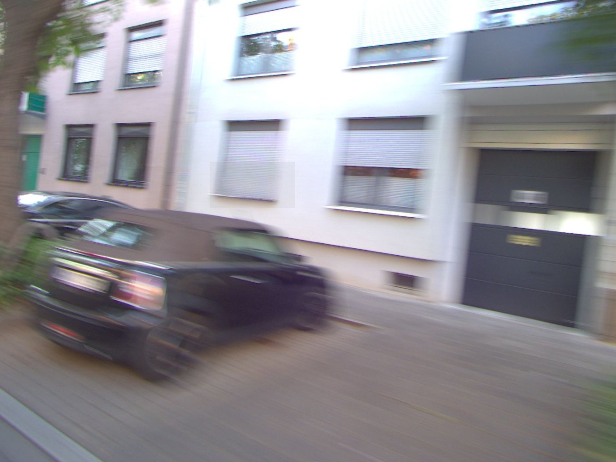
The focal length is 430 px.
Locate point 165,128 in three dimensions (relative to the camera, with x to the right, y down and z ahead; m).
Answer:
(-4.17, -2.91, 13.09)

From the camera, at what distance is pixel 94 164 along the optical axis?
15.2m

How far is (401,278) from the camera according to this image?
8.77 meters

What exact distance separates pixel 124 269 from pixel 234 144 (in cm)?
833

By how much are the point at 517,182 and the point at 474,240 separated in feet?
4.37

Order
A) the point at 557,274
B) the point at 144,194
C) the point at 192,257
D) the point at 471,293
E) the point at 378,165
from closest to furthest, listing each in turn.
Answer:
the point at 192,257, the point at 557,274, the point at 471,293, the point at 378,165, the point at 144,194

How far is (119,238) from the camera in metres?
4.11

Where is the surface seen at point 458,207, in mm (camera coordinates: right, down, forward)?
(2991, -449, 8361)

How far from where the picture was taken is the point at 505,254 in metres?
7.98

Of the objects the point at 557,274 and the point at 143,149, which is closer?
the point at 557,274

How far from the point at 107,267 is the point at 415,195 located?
6.31 m

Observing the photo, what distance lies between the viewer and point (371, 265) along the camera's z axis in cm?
905

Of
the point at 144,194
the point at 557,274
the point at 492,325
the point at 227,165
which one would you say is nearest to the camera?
the point at 492,325

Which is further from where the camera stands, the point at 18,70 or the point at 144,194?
the point at 144,194

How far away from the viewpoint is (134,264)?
3713 mm

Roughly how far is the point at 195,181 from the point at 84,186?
5622 millimetres

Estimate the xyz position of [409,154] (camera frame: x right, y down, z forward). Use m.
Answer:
(2.06, -1.50, 8.60)

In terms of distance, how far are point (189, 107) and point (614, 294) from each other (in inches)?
435

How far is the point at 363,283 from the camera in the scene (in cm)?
912

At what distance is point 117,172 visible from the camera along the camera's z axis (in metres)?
14.8

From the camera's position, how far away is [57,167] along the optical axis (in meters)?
16.7

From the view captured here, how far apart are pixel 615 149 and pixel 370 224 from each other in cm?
453

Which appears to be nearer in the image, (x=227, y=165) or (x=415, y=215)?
(x=415, y=215)
